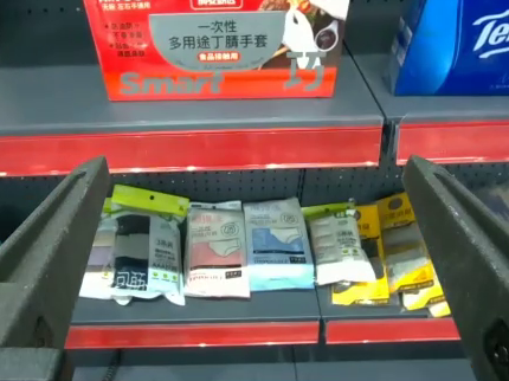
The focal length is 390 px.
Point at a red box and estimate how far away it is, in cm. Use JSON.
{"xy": [226, 34], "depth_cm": 36.4}
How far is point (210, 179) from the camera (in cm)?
81.9
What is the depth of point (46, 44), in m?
0.522
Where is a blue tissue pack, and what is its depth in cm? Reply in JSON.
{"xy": [497, 27], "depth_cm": 35.5}
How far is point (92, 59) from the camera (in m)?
0.487
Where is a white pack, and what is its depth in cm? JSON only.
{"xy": [345, 266], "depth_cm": 72.3}
